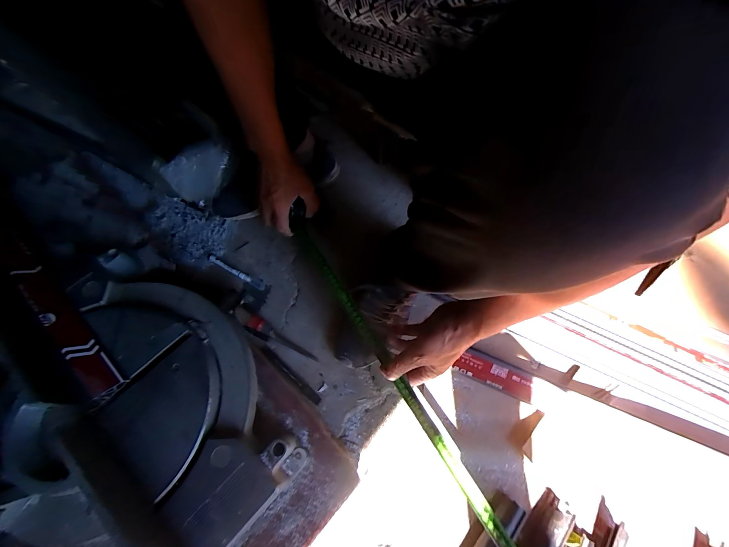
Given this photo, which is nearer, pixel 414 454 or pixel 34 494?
pixel 34 494

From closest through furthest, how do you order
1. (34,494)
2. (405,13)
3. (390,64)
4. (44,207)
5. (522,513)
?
(405,13) < (390,64) < (34,494) < (522,513) < (44,207)

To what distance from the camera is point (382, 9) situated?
17.6 centimetres

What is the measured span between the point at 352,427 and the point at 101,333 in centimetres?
39.0

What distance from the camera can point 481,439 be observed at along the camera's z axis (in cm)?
49.9

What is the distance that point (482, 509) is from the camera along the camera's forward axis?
0.383m

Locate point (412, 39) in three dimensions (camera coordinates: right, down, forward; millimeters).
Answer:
(33, -161, 212)

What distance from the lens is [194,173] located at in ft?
1.987

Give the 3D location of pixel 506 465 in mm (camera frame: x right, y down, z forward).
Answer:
(223, 301, 482)

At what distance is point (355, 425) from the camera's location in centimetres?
49.9

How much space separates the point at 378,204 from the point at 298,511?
0.571 m

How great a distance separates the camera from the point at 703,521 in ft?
1.485

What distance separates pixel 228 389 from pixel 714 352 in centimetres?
81.9

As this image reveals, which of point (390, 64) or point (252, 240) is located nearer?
point (390, 64)

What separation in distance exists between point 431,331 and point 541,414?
255mm

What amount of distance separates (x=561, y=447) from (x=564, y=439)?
0.013 m

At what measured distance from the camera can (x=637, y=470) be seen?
48.1cm

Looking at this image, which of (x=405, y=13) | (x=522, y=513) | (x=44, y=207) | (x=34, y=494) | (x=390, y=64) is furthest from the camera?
(x=44, y=207)

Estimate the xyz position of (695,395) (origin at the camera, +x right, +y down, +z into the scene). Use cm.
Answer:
(54.8, 20.3, 51.1)

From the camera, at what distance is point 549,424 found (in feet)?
1.606

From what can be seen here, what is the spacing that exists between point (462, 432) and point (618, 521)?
23.8 centimetres

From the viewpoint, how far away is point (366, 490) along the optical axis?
0.462 m

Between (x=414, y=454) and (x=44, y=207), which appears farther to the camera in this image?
(x=44, y=207)
